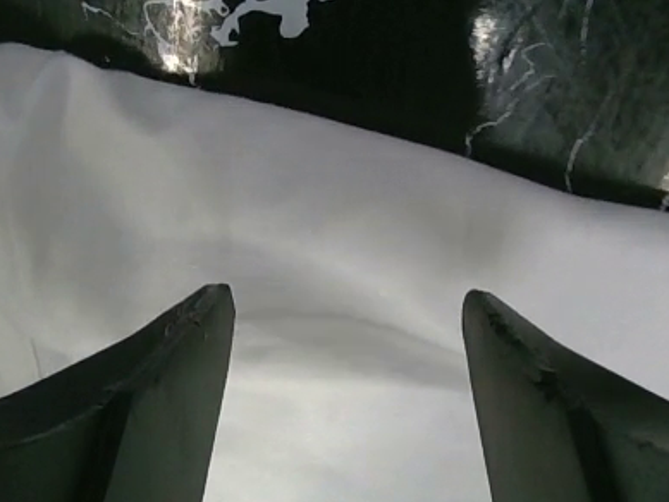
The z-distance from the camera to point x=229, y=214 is 16cm.
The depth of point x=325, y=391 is 18cm.
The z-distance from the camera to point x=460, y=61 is 15cm.
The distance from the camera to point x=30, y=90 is 15cm.
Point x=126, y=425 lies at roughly 9cm from the camera.
